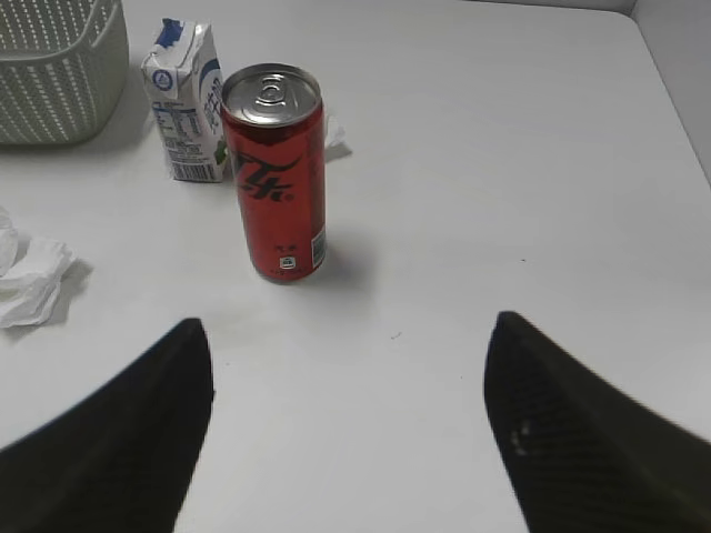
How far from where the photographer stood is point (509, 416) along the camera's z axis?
108 mm

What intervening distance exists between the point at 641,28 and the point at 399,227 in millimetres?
410

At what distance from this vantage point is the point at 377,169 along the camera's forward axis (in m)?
0.464

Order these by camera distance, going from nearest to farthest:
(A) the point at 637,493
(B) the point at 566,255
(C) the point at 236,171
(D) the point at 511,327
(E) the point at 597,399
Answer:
1. (A) the point at 637,493
2. (E) the point at 597,399
3. (D) the point at 511,327
4. (C) the point at 236,171
5. (B) the point at 566,255

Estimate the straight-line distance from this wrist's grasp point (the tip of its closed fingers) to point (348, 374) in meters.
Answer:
0.234

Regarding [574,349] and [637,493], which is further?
[574,349]

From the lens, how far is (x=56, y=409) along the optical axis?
32.9 centimetres

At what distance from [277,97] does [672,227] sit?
332 mm

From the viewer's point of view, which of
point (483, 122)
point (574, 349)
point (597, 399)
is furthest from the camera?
point (483, 122)

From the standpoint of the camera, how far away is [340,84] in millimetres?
533

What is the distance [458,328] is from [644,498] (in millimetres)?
312

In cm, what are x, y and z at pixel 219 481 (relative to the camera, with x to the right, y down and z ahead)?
(-7.7, 13.1, 30.7)

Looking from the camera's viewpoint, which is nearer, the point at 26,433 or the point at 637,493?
the point at 637,493

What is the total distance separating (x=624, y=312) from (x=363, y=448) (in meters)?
0.207

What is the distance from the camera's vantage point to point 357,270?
1.308 ft

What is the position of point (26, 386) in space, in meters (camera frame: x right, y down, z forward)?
(-0.203, 0.086, 0.336)

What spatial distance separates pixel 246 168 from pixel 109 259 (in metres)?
0.160

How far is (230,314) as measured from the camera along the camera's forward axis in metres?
0.372

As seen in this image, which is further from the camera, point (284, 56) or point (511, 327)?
point (284, 56)

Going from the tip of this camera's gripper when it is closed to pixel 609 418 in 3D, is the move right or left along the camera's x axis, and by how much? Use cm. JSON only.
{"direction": "right", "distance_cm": 3.7}

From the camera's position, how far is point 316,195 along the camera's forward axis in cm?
33.3

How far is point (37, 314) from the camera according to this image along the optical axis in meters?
0.364

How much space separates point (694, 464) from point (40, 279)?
38.8 cm

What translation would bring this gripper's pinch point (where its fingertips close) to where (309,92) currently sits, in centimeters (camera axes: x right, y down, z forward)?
(-2.5, -10.8, 17.3)

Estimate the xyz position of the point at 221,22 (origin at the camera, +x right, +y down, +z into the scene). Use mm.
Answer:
(-147, -241, 592)

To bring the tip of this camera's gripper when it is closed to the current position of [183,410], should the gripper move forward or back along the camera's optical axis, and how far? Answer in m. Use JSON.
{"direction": "back", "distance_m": 0.019}

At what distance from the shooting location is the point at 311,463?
12.36 inches
